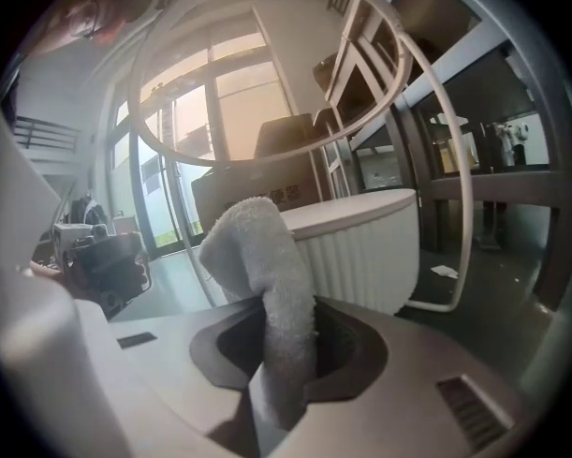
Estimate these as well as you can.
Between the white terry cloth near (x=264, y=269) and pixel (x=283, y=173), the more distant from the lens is pixel (x=283, y=173).
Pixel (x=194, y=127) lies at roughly 155.7 centimetres from the camera.
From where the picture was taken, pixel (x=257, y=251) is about 8.6 centimetres away.
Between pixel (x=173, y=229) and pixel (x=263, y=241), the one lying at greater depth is pixel (x=173, y=229).
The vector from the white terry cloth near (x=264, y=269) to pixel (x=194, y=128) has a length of 244.9 centimetres.
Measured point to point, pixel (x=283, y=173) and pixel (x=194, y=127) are 195.3 centimetres apart.
